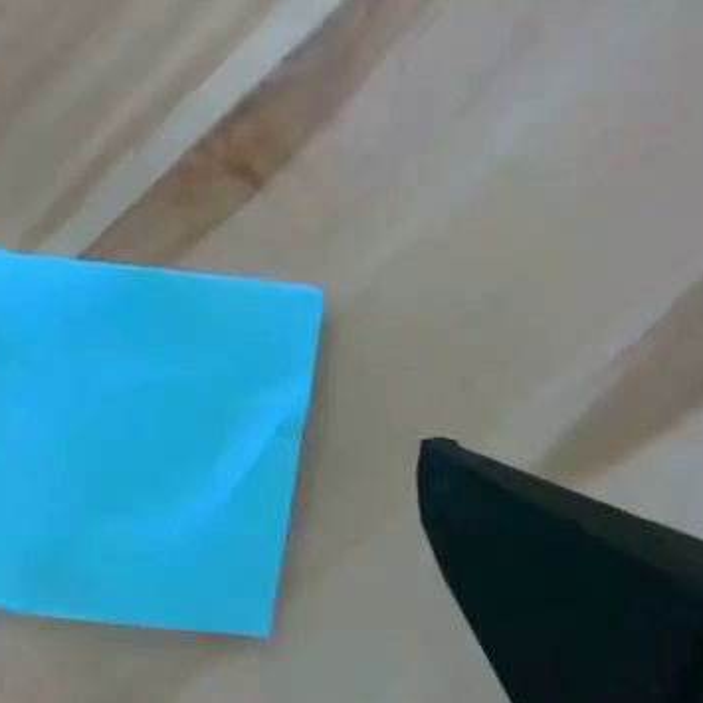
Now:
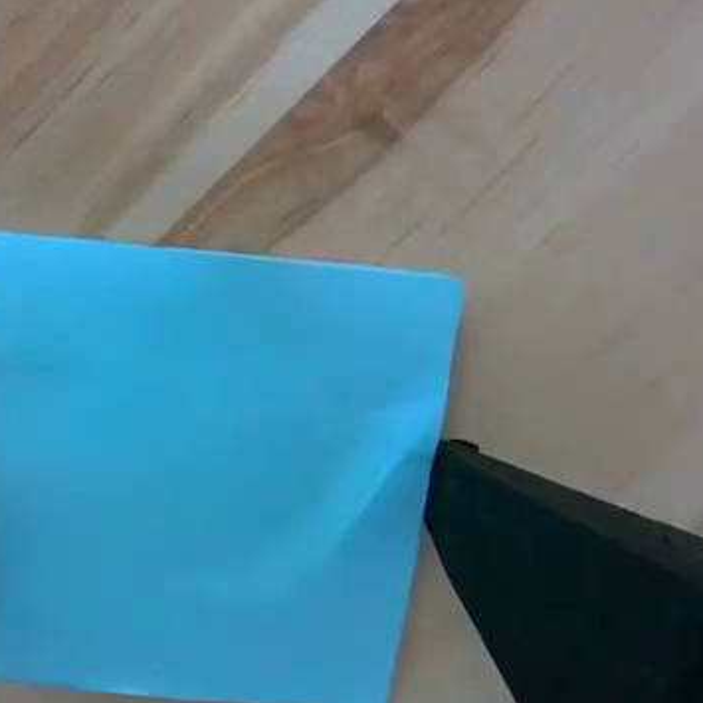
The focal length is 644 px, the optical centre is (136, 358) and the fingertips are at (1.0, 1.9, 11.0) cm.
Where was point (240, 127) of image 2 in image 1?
[140, 172]
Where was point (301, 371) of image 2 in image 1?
[193, 356]
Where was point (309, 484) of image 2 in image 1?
[202, 444]
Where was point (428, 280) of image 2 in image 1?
[295, 291]
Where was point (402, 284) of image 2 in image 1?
[275, 294]
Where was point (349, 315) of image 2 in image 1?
[229, 315]
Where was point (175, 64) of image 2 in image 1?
[91, 122]
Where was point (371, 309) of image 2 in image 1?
[245, 310]
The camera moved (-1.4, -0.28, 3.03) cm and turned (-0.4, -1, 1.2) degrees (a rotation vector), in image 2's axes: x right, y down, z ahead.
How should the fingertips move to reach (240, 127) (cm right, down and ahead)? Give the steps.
Match in image 1: (140, 172)
Lens distortion: small
Without the rotation = (140, 172) rotated by (0.4, 1, -1.2) degrees = (147, 167)
Shift in x = 147 - 240 = -93 px
Pixels from centre = 147 - 136 = 11 px
Depth = (focal length * move right - pixels from centre * move ahead) / shift = (644 * (-1.4) - 11 * 3.03) / (-93) = (-901.6 - 33.33) / (-93) = -934.93 / (-93) = 10.1 cm
Right of the camera = (x - centre x) * depth / focal length = (240 - 136) * 10.1 / 644 = 1.6 cm
Down from the camera = (y - centre y) * depth / focal length = (127 - 358) * 10.1 / 644 = -3.6 cm
From the fingertips = (right, down, depth) - fingertips = (1.6, -3.6, 10.1) - (1.0, 1.9, 11.0) = (0.6, -5.5, -0.9) cm
Between the fingers? no
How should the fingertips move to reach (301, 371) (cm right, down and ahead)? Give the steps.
Match in image 1: (193, 356)
Lens distortion: small
Without the rotation = (193, 356) rotated by (0.4, 1, -1.2) degrees = (204, 350)
Shift in x = 204 - 301 = -97 px
Pixels from centre = 204 - 136 = 68 px
Depth = (focal length * move right - pixels from centre * move ahead) / shift = (644 * (-1.4) - 68 * 3.03) / (-97) = (-901.6 - 206.04) / (-97) = -1107.64 / (-97) = 11.4 cm
Right of the camera = (x - centre x) * depth / focal length = (301 - 136) * 11.4 / 644 = 2.9 cm
Down from the camera = (y - centre y) * depth / focal length = (371 - 358) * 11.4 / 644 = 0.2 cm
From the fingertips = (right, down, depth) - fingertips = (2.9, 0.2, 11.4) - (1.0, 1.9, 11.0) = (1.9, -1.7, 0.4) cm
Between the fingers? maybe
